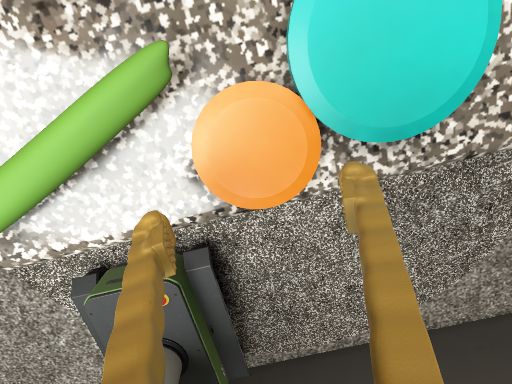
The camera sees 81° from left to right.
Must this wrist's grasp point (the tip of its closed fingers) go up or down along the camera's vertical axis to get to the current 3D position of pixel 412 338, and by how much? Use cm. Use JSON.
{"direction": "down", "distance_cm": 2.3}

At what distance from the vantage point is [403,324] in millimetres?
68

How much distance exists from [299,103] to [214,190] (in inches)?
3.31

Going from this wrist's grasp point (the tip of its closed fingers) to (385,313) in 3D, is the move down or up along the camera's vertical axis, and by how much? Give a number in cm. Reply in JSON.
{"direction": "down", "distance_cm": 2.1}

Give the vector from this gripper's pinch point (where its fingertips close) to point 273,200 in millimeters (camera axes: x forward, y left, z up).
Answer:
(48, -14, 2)

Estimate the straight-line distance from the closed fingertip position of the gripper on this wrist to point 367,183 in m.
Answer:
0.06

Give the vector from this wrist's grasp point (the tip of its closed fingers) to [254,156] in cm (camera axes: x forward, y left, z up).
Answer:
(3.5, 0.0, 3.2)

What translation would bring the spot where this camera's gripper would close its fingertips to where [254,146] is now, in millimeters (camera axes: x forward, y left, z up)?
(32, 0, 39)

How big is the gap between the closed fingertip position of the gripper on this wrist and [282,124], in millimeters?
62

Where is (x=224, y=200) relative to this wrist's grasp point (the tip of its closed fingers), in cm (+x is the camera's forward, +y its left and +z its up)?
(4.8, 2.2, 0.2)

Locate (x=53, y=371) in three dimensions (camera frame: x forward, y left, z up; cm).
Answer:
(135.8, 91.0, -80.7)

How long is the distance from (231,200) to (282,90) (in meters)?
0.08

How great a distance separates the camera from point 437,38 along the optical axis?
0.18 metres

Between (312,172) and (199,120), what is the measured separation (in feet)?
0.28

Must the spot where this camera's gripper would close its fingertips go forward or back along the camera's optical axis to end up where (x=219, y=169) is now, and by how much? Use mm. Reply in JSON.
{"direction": "forward", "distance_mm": 37}

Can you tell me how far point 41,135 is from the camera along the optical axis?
0.17m

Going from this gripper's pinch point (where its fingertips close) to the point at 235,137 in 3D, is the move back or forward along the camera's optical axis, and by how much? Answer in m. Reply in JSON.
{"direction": "forward", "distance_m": 0.030}

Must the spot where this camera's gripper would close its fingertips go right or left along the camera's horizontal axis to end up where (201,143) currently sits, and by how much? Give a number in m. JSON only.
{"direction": "left", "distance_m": 0.036}

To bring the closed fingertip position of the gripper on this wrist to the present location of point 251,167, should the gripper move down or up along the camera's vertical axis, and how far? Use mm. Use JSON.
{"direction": "up", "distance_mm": 25}

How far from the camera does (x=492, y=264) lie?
122.0 cm
